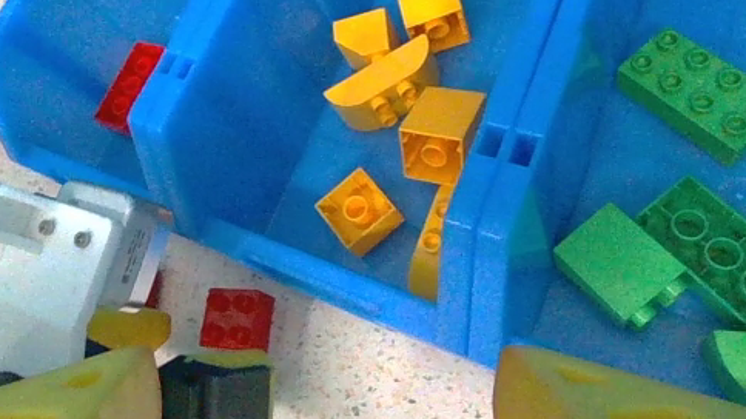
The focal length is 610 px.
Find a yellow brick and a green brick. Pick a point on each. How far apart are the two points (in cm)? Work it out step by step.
Yellow brick: at (356, 210), depth ≈ 31.7 cm
Green brick: at (717, 105), depth ≈ 26.3 cm
Gap across the image ≈ 16.4 cm
Depth gap = 31.7 - 26.3 = 5.4 cm
Distance = sqrt(gap across the image^2 + depth gap^2) = sqrt(16.4^2 + 5.4^2) = 17.3 cm
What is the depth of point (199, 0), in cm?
28.9
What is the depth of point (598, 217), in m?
0.251
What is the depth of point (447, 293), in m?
0.215
